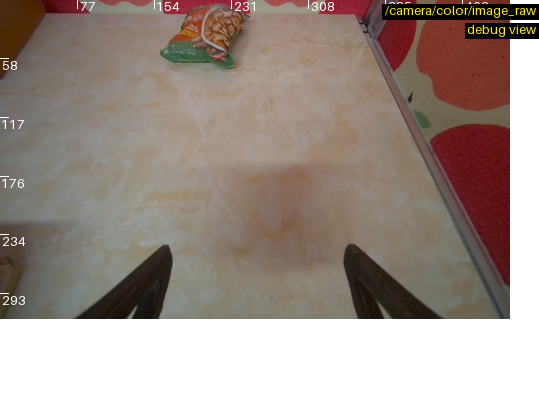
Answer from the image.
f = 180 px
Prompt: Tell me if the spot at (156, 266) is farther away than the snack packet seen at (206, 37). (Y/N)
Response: N.

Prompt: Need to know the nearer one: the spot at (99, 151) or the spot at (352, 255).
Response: spot at (352, 255)

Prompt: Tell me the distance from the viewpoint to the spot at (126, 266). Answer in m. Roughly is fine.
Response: 0.17

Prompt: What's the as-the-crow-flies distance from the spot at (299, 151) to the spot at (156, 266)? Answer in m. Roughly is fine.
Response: 0.19

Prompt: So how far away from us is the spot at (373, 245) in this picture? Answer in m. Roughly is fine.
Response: 0.19

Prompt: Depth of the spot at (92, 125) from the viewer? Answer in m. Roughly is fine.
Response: 0.25

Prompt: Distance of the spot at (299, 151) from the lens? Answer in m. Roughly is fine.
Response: 0.24

